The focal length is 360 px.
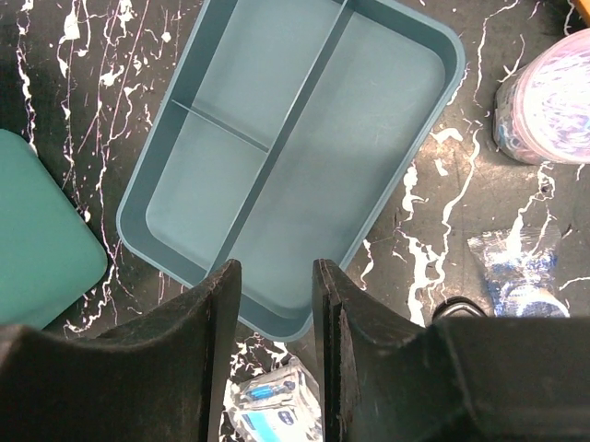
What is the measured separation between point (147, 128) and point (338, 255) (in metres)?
0.170

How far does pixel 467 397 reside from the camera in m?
0.033

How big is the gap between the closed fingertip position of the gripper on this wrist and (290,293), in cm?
11.7

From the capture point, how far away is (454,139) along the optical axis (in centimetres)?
22.5

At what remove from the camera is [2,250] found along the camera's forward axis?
217 millimetres

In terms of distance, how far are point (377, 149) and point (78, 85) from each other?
0.232m

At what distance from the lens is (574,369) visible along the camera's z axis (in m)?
0.032

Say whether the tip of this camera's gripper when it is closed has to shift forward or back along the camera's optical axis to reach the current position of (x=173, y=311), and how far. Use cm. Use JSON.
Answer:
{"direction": "back", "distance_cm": 6.2}

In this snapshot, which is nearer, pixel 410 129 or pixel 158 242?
pixel 410 129

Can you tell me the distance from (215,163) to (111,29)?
12.8 centimetres

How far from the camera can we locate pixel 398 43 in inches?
8.71

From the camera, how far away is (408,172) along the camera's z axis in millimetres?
234

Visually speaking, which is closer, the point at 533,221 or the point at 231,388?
the point at 533,221

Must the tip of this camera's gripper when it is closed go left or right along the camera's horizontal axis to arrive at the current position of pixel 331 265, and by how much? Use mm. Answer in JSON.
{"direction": "right", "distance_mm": 21}

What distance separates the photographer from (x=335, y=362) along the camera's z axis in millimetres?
89

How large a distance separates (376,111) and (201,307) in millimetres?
184

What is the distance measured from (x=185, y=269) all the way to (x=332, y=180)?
0.122 m

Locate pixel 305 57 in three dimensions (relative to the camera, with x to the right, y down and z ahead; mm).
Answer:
(6, -108, 234)

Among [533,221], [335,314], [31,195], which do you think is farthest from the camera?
[31,195]

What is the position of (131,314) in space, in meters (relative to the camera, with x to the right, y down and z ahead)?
(-0.136, 0.074, 0.298)

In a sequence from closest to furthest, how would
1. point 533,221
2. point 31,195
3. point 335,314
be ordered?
point 335,314
point 533,221
point 31,195

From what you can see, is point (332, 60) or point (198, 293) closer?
point (198, 293)

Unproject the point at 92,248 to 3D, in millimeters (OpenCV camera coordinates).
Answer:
(-158, 18, 280)

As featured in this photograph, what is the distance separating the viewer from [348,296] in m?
0.099

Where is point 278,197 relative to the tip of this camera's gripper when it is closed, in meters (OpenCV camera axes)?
(-0.004, -0.035, 0.103)

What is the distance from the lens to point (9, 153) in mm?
268

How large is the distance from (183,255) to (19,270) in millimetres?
101
